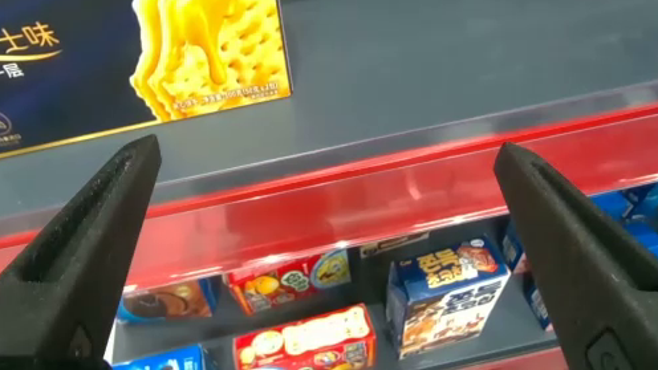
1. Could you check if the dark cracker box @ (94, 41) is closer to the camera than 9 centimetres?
No.
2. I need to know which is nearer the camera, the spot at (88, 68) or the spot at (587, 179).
The spot at (88, 68).
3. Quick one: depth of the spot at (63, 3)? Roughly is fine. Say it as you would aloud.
Sixteen centimetres.
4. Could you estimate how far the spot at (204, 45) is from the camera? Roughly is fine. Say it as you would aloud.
Eighteen centimetres.
